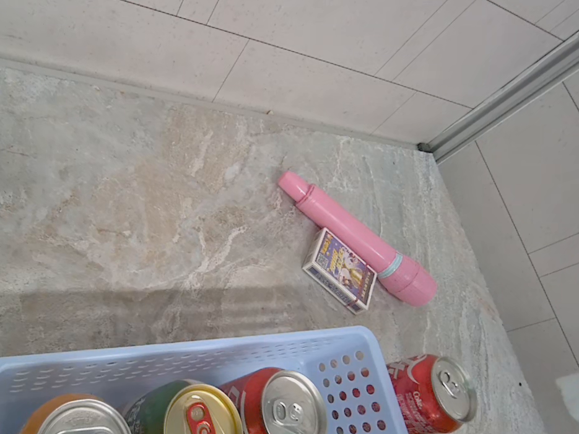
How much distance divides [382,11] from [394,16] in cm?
2.2

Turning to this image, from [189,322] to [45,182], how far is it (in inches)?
7.08

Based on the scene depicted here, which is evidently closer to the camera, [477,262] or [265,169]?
[265,169]

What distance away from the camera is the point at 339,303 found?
51.3cm

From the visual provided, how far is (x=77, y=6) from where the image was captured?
0.398 meters

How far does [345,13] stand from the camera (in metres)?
0.546

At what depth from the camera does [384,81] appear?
0.673 metres

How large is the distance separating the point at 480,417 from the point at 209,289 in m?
0.398

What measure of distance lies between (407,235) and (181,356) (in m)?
0.453

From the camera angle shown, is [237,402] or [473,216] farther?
[473,216]

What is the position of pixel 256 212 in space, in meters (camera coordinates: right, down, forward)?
(-0.042, -0.004, 0.497)

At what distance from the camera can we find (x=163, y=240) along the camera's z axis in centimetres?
39.6

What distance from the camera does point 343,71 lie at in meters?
0.620

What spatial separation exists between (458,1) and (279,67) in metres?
0.205

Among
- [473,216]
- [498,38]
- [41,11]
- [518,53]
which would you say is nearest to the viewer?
[41,11]

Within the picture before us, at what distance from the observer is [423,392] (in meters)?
0.369

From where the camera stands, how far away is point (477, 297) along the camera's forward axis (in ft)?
2.330

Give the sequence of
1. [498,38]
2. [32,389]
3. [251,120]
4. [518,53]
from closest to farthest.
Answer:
[32,389] → [251,120] → [498,38] → [518,53]

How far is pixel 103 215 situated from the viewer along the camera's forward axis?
36.5cm

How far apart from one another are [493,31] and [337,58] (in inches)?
8.06

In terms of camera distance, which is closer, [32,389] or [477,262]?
[32,389]

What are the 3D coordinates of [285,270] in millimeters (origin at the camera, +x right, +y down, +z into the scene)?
(-8, 58, 482)

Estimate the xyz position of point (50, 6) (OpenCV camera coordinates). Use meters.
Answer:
(-0.227, -0.189, 0.385)
